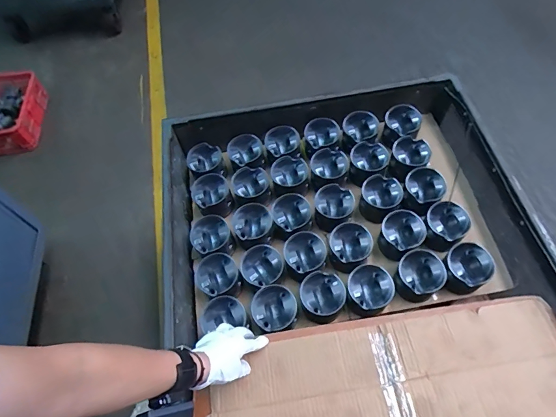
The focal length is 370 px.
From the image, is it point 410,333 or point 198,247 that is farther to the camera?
point 198,247

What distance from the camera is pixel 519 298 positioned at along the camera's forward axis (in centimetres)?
69.2

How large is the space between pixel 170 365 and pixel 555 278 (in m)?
0.68

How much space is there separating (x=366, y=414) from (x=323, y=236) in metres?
0.39

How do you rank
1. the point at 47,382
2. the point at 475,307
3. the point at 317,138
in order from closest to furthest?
1. the point at 47,382
2. the point at 475,307
3. the point at 317,138

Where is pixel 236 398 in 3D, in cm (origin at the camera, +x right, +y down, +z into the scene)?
(-7.0, 32.3, 63.0)

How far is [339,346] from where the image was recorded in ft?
2.17

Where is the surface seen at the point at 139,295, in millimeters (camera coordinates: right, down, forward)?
(-581, 365, 1554)

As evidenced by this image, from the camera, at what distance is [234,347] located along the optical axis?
596 mm

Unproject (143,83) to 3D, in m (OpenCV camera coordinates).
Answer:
(-0.759, -0.707, 2.088)

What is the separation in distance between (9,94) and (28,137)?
1.333 feet

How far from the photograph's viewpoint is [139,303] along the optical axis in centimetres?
152.7

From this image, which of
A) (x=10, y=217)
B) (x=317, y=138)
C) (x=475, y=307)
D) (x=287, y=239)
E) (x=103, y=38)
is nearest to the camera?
(x=475, y=307)

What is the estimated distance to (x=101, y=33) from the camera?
85.65 inches

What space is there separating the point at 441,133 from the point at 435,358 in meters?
0.61

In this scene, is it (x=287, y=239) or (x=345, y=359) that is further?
(x=287, y=239)

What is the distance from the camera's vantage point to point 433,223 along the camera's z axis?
2.605ft

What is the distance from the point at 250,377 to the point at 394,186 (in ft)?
1.63

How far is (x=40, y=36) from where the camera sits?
6.657 ft

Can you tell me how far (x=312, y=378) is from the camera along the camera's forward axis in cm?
63.9

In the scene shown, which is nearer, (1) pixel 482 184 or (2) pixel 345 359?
(2) pixel 345 359

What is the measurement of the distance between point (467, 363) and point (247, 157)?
0.66 meters

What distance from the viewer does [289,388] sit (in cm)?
63.3
